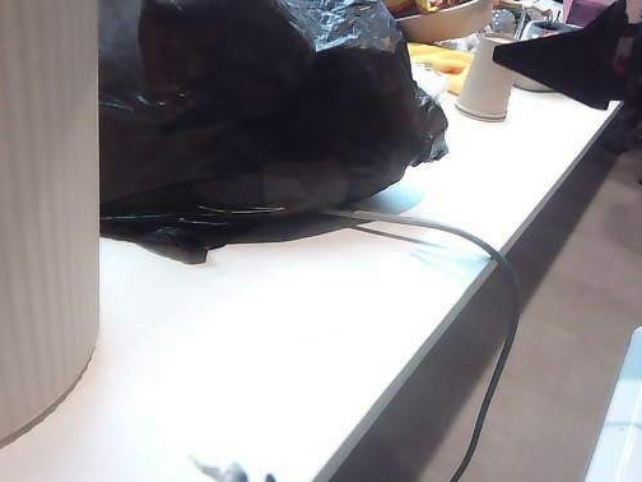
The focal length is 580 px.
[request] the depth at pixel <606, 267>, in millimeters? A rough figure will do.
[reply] 2107
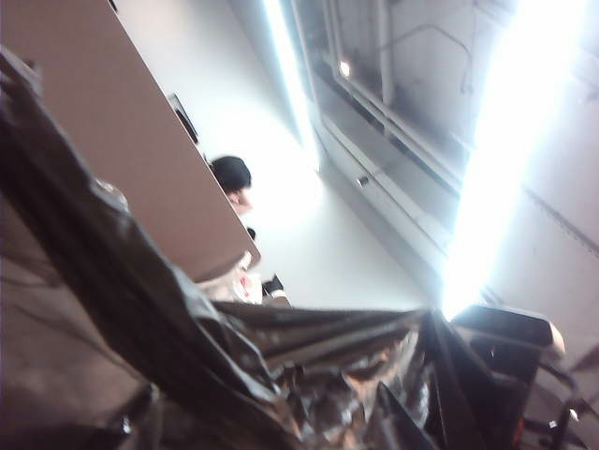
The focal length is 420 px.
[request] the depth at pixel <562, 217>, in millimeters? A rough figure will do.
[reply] 2681
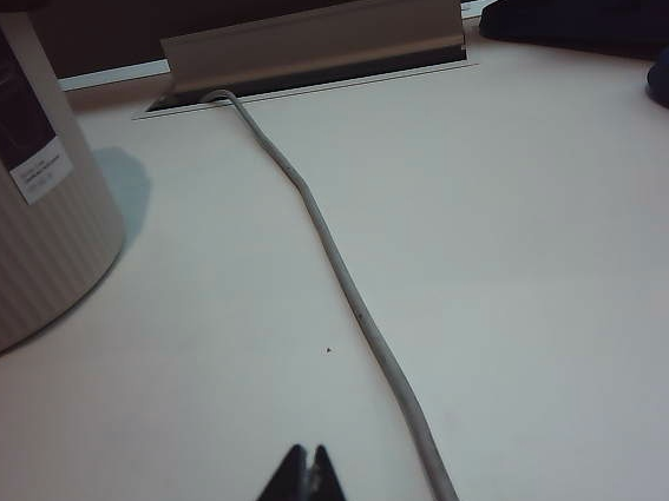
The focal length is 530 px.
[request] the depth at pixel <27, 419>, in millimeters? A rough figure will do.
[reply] 290
